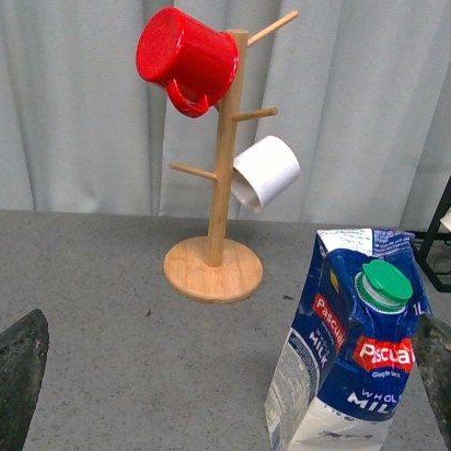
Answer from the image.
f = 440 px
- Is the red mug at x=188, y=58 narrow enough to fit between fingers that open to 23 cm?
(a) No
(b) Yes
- (b) Yes
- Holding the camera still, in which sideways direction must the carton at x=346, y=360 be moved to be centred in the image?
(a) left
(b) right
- (a) left
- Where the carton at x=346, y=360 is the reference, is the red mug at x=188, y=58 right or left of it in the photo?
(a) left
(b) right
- (a) left
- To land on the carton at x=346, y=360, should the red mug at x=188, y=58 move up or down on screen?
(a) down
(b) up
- (a) down
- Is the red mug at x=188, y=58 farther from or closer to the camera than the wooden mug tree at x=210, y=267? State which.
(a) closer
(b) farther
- (a) closer
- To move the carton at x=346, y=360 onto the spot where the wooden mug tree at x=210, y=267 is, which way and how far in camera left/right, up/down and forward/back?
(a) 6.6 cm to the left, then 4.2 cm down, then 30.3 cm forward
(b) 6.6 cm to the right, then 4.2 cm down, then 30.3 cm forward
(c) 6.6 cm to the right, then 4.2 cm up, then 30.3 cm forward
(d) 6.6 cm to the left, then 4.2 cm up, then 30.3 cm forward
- (d) 6.6 cm to the left, then 4.2 cm up, then 30.3 cm forward
